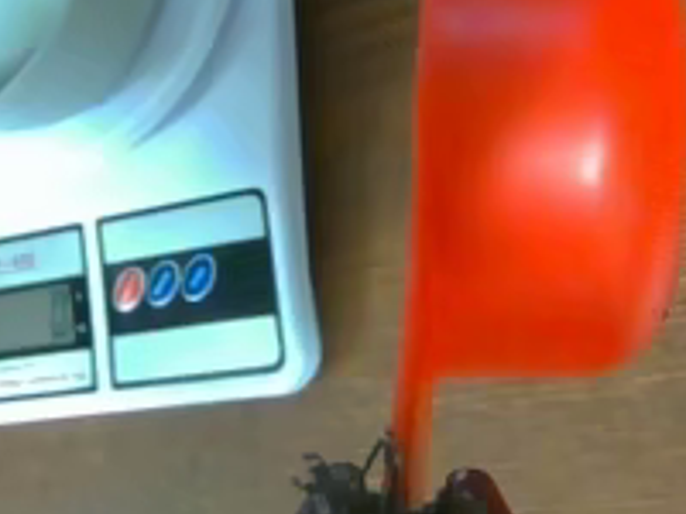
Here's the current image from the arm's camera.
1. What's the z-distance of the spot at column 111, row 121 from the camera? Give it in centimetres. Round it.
36
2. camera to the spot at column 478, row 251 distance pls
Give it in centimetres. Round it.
9
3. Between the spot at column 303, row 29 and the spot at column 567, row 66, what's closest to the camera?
spot at column 567, row 66
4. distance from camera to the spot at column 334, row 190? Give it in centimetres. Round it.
36
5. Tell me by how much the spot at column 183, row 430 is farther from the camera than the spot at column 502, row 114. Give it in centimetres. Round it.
29
